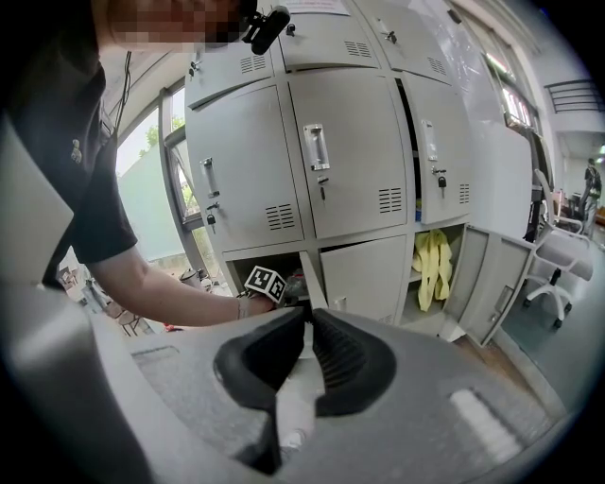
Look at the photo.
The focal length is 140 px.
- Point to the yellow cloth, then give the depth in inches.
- (432, 265), 18.4 inches
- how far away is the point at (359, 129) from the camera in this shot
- 11.1 inches
